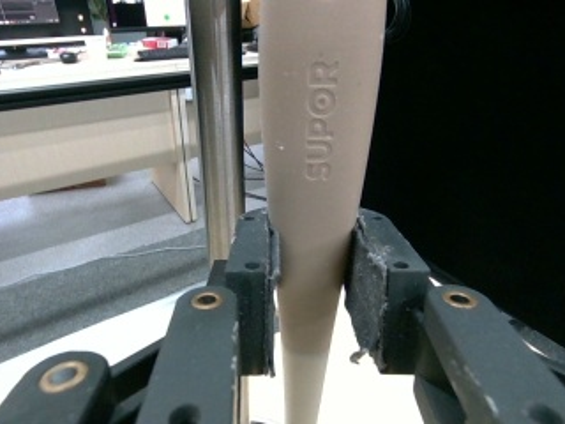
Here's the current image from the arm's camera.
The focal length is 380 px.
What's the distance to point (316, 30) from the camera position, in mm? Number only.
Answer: 73
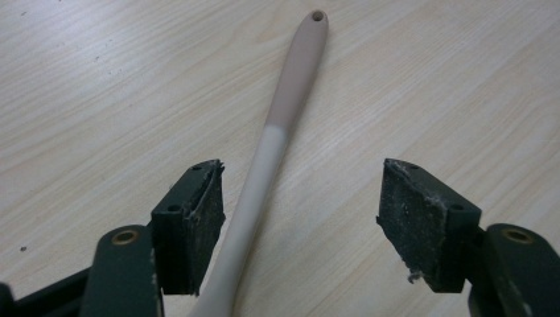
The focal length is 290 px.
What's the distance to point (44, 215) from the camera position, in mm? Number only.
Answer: 157
